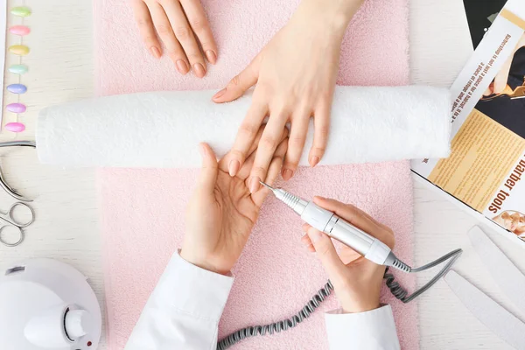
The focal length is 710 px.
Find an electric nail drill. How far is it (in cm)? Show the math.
Location: (343, 230)
Edge pixels: (261, 183), (425, 269)
Size in pixels = √((425 − 261)² + (269 − 183)²) = 185 px
Actual size ≈ 18.4 cm
Depth = focal length × actual size / size in pixels = 710 × 18.4 / 185 = 70.6 cm
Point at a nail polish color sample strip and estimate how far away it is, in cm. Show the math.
Location: (18, 67)
Edge pixels: (15, 131), (21, 6)
Size in pixels = √((21 − 15)² + (131 − 6)²) = 125 px
Actual size ≈ 14.7 cm
Depth = focal length × actual size / size in pixels = 710 × 14.7 / 125 = 83.5 cm
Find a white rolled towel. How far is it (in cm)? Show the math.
Location: (218, 128)
Edge pixels: (39, 135), (449, 121)
Size in pixels = √((449 − 39)² + (135 − 121)²) = 410 px
Actual size ≈ 43.5 cm
Depth = focal length × actual size / size in pixels = 710 × 43.5 / 410 = 75.3 cm
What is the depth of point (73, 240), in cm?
83.0
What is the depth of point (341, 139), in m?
0.75
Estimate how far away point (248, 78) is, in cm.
76.6
